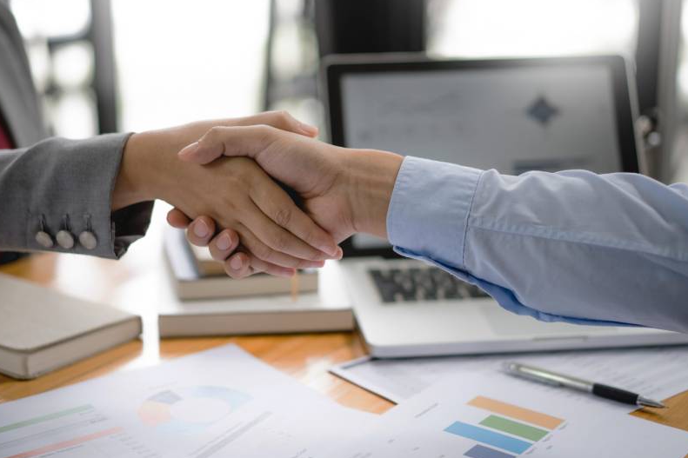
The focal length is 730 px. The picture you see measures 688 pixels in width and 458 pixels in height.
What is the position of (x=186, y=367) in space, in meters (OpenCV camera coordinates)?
(-0.20, 0.17, 0.91)

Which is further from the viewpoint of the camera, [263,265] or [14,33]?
[14,33]

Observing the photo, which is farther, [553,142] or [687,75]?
[687,75]

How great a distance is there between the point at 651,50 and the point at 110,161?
149 centimetres

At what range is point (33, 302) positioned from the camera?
1.02 meters

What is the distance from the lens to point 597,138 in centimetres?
133

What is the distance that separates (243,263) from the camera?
1.01 m

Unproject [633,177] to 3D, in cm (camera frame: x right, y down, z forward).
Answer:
(33, -6, 83)

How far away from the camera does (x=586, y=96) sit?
1340 mm

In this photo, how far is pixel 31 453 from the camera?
71cm

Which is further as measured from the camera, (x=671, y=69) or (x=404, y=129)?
(x=671, y=69)

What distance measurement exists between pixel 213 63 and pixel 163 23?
10.5 inches

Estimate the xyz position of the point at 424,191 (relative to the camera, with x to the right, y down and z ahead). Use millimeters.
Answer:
(94, -44, 855)

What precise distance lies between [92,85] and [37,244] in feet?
6.03

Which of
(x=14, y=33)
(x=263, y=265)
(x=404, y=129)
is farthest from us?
(x=14, y=33)

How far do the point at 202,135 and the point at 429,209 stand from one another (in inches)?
14.4

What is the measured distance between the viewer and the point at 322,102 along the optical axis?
1299 millimetres

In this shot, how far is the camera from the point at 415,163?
884 mm

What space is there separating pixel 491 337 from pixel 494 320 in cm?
6

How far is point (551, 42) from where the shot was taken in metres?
2.09

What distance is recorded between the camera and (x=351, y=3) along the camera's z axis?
218 cm

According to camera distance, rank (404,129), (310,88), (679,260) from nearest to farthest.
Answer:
(679,260)
(404,129)
(310,88)

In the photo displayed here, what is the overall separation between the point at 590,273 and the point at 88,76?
11.2 feet
